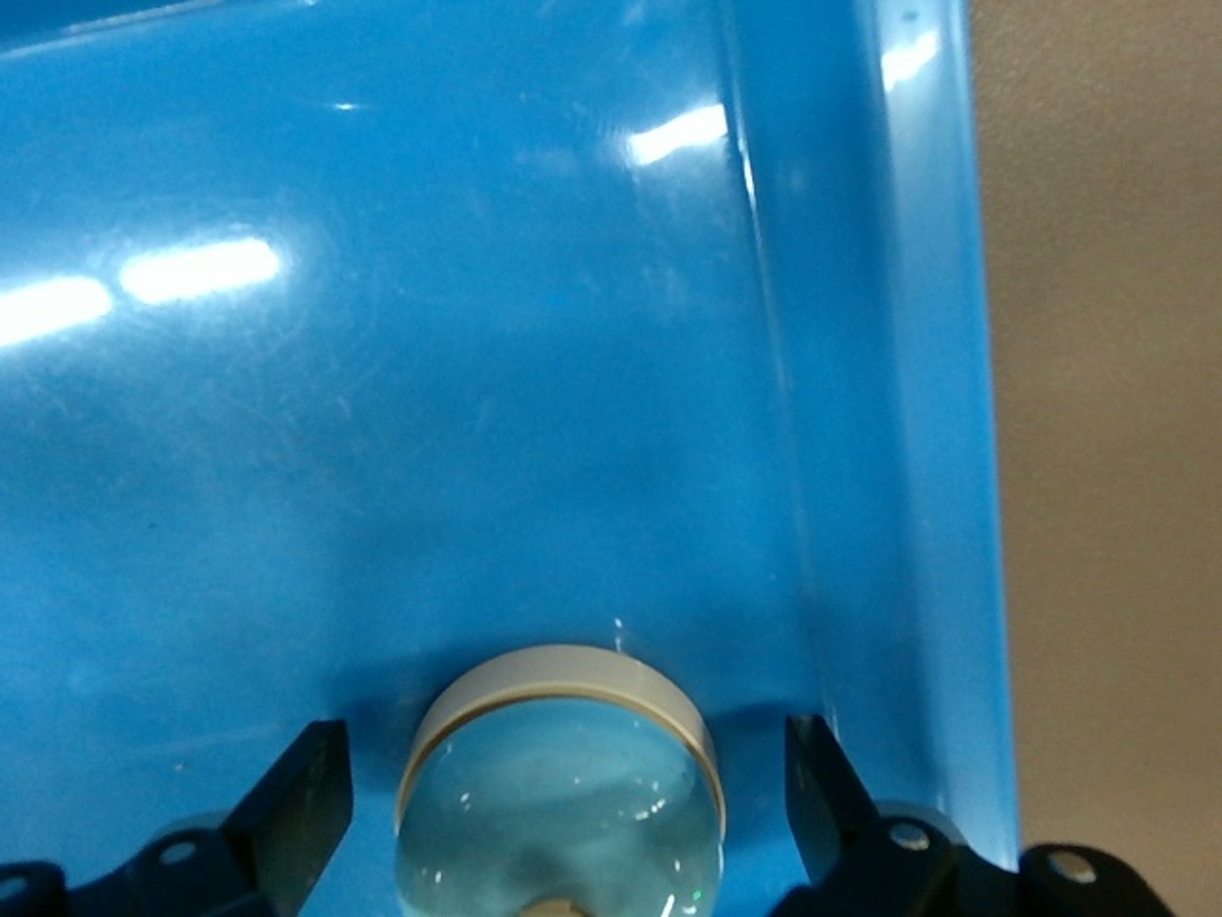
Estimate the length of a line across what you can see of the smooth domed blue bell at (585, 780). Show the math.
Actual size ~ 6.0 cm
Opposite edges: (401, 780), (720, 780)
Apparent size = 720 - 401 = 319 px
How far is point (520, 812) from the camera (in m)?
0.123
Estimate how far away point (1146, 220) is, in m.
0.129
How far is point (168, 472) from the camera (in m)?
0.134
